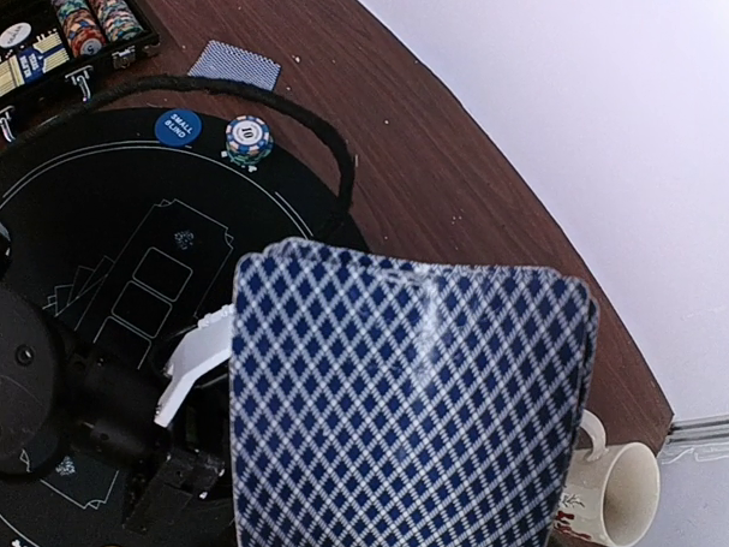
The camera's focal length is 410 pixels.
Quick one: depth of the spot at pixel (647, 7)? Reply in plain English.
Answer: It's roughly 0.290 meters from the lens.
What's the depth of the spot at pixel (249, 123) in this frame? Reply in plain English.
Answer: Approximately 0.353 meters.
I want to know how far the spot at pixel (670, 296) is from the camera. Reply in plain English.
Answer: 0.436 meters or so.
